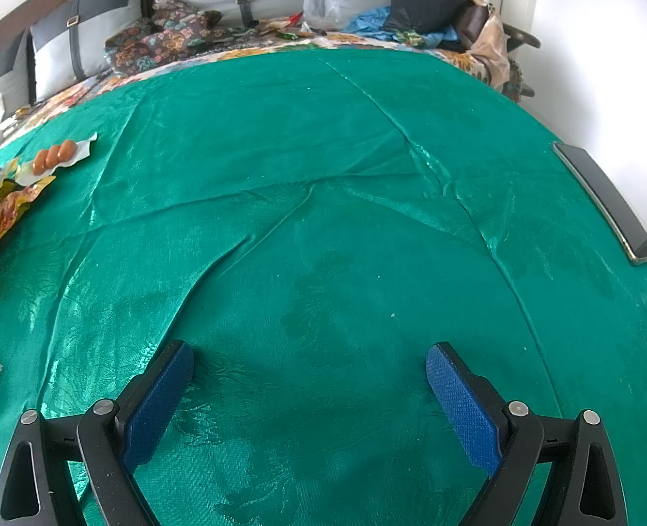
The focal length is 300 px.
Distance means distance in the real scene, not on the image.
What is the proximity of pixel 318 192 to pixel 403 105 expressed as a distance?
0.17 meters

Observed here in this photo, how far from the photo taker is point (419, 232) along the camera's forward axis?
15.6 centimetres

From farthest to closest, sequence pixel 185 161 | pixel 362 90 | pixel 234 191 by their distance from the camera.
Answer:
1. pixel 362 90
2. pixel 185 161
3. pixel 234 191

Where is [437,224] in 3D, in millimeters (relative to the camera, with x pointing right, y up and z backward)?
(64, 22, -160)

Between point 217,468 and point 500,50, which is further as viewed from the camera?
point 500,50

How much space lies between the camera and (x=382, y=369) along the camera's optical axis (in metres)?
0.11

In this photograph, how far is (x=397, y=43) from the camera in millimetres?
752

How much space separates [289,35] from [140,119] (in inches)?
29.17

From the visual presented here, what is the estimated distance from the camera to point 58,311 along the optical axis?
0.12 m

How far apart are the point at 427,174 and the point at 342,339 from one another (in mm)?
130

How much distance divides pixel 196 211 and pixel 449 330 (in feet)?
0.49

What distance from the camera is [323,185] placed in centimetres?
17.6

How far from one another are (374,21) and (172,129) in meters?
1.04

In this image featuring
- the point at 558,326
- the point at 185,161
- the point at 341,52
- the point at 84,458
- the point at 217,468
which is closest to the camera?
the point at 84,458

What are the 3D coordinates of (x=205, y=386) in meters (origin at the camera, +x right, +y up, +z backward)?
(-0.046, -0.049, -0.104)

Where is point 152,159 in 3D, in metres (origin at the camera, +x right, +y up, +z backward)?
(-0.133, 0.082, -0.197)

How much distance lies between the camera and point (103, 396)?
0.312 feet

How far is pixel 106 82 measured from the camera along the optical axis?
1.974ft

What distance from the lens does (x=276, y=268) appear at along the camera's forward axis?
139 mm

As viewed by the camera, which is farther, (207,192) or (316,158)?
(316,158)

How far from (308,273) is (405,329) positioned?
0.05 meters

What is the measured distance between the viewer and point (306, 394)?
0.10 meters

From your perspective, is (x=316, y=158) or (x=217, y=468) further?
(x=316, y=158)
